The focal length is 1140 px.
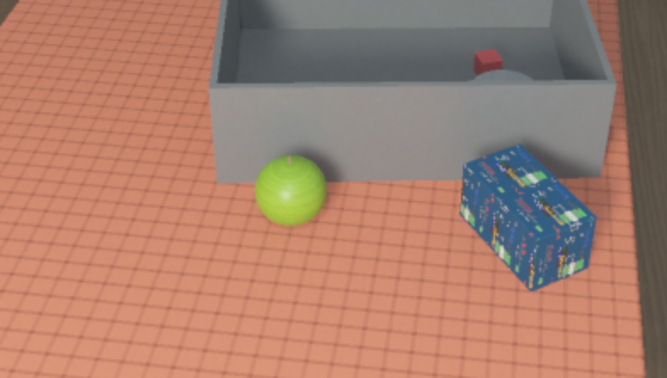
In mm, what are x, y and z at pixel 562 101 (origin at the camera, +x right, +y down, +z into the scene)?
(227, -87, 1126)

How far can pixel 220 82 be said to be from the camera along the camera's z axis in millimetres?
1154

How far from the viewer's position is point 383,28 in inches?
55.57

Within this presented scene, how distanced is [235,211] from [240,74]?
0.240m

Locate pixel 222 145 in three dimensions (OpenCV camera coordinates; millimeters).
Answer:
(-112, -44, 1158)

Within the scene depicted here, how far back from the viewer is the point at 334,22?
4.614 feet

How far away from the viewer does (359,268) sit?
109.2 centimetres

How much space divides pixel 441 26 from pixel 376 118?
0.316 metres

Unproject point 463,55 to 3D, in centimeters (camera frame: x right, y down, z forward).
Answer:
(15.6, -16.0, 136.4)

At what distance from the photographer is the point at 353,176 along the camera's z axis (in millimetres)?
1185

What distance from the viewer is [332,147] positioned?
1.161m

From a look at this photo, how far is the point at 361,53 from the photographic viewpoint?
1368 millimetres

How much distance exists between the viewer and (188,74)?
52.86 inches

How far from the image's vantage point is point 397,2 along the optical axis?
1388mm
